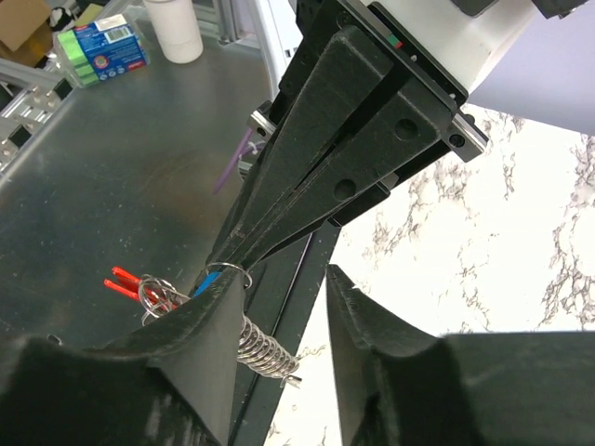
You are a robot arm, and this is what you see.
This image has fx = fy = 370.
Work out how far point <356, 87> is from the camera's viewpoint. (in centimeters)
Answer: Approx. 12.2 cm
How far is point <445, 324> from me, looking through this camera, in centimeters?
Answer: Approx. 47.5 cm
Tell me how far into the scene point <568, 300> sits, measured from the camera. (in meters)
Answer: Approx. 0.490 m
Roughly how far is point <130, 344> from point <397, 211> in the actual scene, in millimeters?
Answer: Approx. 514 mm
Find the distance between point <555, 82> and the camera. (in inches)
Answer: Approx. 23.5 in
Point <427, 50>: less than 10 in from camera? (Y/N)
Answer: Y
